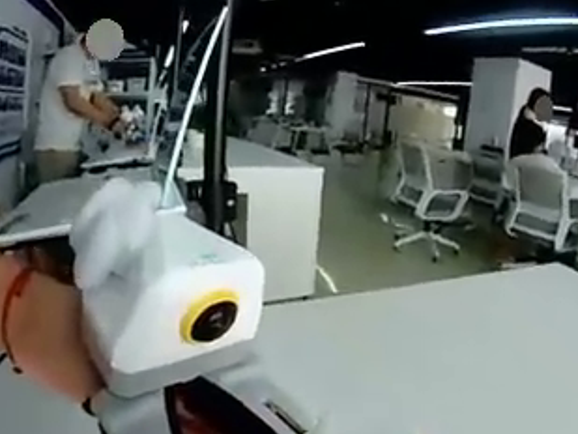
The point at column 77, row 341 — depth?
~0.17 m
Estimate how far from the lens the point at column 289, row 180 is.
~1.97 m
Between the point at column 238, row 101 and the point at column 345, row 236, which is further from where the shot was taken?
the point at column 238, row 101
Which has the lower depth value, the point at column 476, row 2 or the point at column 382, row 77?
the point at column 476, row 2
